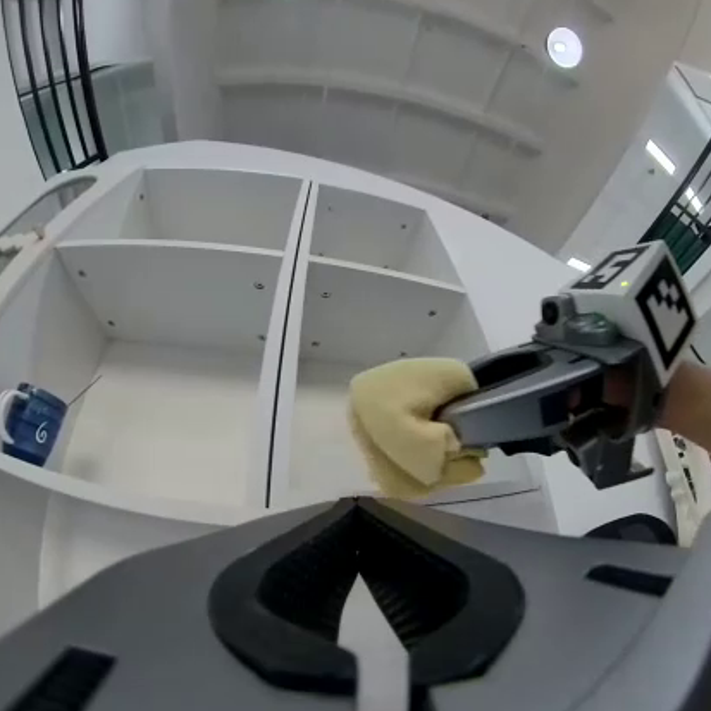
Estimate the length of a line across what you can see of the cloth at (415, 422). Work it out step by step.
True span ≈ 8.2 cm
Edges: (408, 360), (424, 494)
Span in pixels = √((424 − 408)² + (494 − 360)²) = 135 px
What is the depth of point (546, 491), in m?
0.234
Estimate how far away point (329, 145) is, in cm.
281.4
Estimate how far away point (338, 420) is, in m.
0.480
